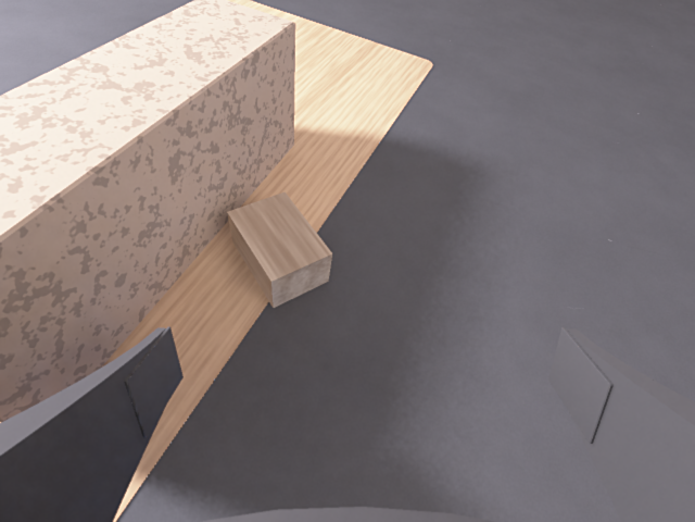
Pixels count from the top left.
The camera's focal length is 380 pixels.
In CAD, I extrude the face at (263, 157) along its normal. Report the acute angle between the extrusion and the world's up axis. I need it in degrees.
90
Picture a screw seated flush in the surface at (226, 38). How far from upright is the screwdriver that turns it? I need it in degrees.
0
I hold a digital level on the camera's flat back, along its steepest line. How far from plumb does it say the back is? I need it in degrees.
53
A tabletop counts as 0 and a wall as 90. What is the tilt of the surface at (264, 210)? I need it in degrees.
0
